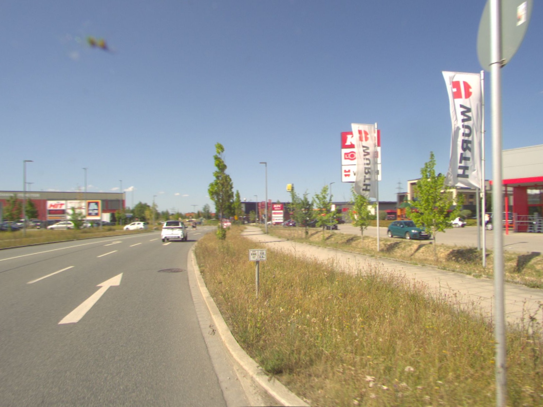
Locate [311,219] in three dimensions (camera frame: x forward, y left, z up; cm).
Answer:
(3609, -432, -173)

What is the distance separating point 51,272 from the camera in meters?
9.35

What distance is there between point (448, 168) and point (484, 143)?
71.4 inches

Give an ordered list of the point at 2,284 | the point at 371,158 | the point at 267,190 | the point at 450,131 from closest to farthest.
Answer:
the point at 2,284 → the point at 450,131 → the point at 371,158 → the point at 267,190

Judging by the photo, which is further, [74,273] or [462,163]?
[462,163]

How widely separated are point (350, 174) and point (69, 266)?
215ft

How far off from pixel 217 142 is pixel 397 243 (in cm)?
1434

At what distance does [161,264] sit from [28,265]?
13.5 ft

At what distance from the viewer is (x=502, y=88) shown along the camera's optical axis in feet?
7.29

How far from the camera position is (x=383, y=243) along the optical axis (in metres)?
24.8

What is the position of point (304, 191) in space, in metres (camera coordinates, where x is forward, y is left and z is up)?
(36.44, -3.64, 1.28)

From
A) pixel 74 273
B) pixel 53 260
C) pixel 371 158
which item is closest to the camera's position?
pixel 74 273

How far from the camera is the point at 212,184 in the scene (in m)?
18.8

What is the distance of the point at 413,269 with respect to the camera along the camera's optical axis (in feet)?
27.7

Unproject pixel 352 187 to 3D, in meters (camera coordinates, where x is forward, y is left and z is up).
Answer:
(21.68, -5.27, 1.02)

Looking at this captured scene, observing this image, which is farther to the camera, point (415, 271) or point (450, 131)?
point (450, 131)

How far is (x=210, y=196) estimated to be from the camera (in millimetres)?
19199

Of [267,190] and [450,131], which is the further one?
[267,190]

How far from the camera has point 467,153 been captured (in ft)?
37.3

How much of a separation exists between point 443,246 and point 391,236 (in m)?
7.45

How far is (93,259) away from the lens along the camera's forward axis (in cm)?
1216

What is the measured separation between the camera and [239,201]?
63.0m

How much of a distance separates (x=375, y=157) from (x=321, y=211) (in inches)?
477
